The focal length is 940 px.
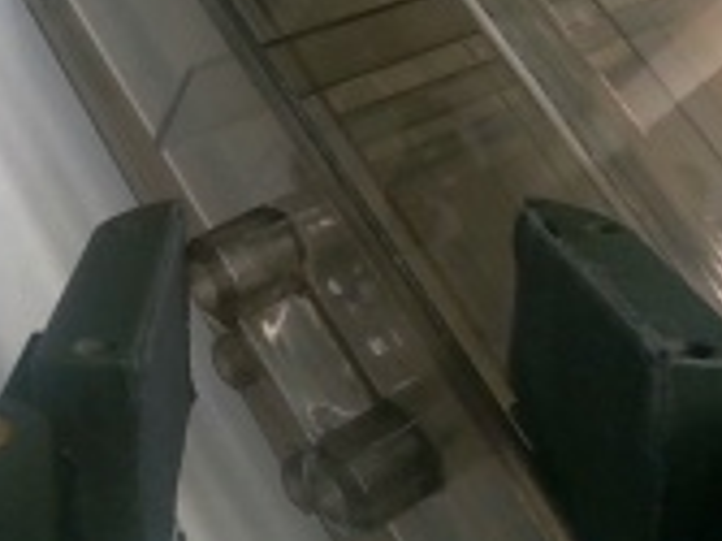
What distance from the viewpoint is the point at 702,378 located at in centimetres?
7.5

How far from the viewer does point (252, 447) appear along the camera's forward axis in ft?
0.615

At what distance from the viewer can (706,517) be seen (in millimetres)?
78

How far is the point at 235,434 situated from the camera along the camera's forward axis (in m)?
0.187

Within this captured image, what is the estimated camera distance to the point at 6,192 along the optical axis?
0.611ft

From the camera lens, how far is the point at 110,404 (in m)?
0.072

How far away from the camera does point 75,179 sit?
19.4 centimetres

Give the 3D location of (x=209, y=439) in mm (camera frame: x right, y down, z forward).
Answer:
(-30, 33, 184)

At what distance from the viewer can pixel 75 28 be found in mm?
196

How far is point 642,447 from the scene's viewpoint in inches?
3.04
